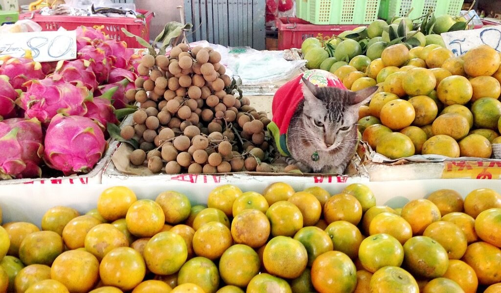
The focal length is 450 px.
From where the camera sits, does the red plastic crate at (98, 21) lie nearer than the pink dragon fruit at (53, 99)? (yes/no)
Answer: No
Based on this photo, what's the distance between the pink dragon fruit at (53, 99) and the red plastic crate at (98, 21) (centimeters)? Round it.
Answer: approx 86 centimetres
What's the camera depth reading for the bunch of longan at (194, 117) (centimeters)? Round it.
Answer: Depth: 91 centimetres.
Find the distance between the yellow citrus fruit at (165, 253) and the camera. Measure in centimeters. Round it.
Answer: The yellow citrus fruit at (165, 253) sits about 59 centimetres away.
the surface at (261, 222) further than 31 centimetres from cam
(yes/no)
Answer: Yes
